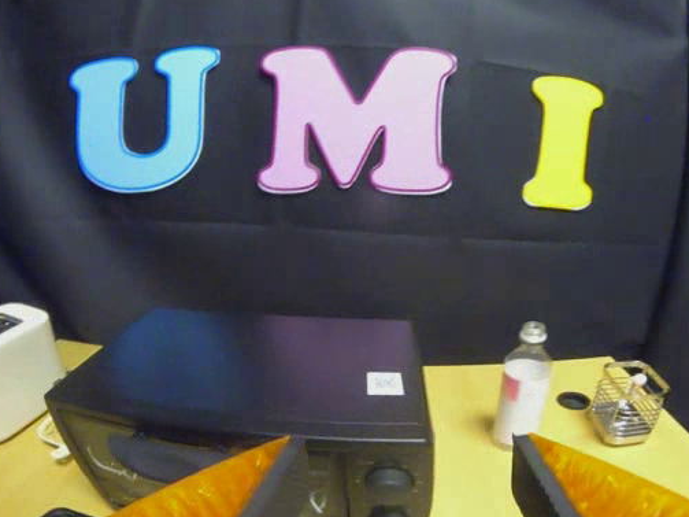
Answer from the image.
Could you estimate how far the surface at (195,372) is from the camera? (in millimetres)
363 mm
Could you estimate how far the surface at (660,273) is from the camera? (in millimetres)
924 mm
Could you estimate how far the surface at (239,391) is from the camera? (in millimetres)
334 mm
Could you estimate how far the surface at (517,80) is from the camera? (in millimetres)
809 mm
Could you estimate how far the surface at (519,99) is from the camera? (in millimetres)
819 mm
